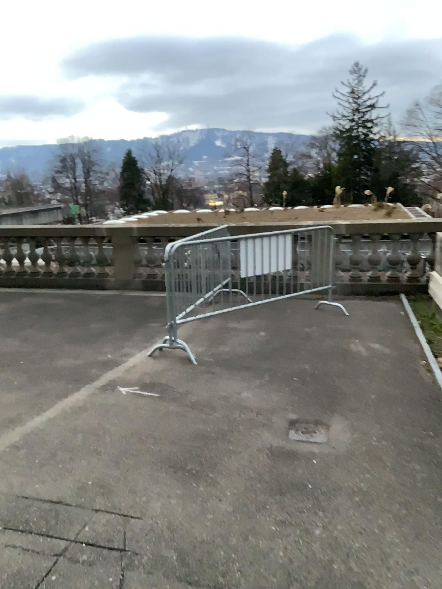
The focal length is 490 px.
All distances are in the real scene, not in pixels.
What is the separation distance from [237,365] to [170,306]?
3.10ft

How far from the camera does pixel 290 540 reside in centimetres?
231

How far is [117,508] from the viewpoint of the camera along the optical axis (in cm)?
255

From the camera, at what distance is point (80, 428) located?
3.41m

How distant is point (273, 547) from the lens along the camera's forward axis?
89.3 inches

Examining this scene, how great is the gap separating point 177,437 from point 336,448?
1038 millimetres

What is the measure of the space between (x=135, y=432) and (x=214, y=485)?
82 cm

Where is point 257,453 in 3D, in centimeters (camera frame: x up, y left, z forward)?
(-104, -24, 308)

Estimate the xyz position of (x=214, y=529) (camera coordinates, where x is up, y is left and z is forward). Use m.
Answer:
(-1.18, 0.03, 2.39)

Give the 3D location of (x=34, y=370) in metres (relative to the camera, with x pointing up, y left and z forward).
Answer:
(-0.77, 1.73, 4.57)

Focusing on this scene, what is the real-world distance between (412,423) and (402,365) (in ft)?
3.54

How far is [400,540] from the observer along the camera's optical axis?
229 cm

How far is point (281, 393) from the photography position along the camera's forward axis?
3.95 meters

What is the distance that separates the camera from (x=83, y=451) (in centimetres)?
311

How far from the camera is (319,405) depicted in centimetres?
373

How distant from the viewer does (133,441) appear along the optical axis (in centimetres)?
322

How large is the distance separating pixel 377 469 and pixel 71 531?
1.73 m
